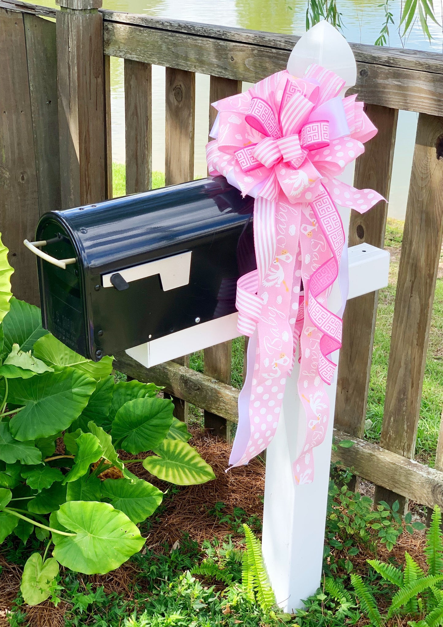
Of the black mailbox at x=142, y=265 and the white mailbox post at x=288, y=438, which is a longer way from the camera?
white mailbox post
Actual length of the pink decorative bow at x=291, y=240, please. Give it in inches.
30.6
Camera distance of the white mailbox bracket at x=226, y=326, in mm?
1972
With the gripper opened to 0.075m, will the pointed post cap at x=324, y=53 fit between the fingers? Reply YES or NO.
NO.
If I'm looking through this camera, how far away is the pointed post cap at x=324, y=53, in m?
1.817
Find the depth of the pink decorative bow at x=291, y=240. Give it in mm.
1840
